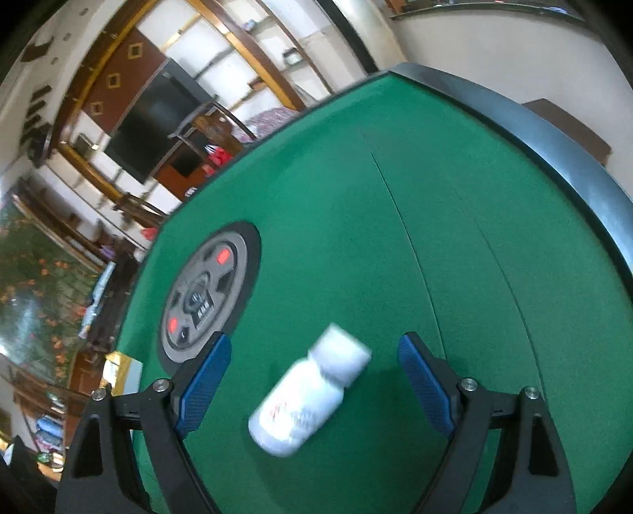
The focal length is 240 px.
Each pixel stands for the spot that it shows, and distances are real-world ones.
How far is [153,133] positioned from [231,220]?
2289 millimetres

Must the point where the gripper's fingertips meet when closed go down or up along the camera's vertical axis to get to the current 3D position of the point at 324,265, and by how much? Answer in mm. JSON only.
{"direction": "up", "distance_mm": 38}

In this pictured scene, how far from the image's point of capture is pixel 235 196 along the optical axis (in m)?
0.41

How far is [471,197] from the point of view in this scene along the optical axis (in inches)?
6.02

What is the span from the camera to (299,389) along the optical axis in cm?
11.0

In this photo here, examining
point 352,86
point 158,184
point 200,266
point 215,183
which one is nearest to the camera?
point 200,266

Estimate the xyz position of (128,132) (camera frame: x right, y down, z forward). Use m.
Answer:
(-1.837, -1.328, 1.605)

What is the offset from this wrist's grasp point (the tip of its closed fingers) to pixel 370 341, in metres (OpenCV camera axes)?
(0.033, 0.009, 0.014)

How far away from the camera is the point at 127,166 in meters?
1.89

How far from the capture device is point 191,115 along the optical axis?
1.17 metres

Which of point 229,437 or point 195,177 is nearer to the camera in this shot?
point 229,437

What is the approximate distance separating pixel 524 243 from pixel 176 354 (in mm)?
360

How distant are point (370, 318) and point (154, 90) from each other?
2476mm

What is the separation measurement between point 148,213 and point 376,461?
173.7 centimetres

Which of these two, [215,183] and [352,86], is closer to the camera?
[352,86]

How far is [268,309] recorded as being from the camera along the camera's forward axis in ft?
0.69

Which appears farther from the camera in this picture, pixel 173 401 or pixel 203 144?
pixel 203 144

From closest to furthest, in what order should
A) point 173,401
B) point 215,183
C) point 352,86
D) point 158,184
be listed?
point 173,401 → point 352,86 → point 215,183 → point 158,184

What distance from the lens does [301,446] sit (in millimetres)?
125

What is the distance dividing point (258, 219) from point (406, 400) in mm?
270

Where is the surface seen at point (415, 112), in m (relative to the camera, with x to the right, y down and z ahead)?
(0.134, -0.208, 0.260)

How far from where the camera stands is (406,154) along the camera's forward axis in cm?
22.1

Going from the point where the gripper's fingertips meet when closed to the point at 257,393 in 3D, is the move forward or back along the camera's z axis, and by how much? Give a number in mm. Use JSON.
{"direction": "forward", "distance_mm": 38}

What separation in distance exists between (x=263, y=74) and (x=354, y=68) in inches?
30.33

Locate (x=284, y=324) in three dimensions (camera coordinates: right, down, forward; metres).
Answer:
(-0.025, 0.046, 0.192)

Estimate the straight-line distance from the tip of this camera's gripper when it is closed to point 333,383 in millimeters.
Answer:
28

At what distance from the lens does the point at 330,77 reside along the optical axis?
161.7cm
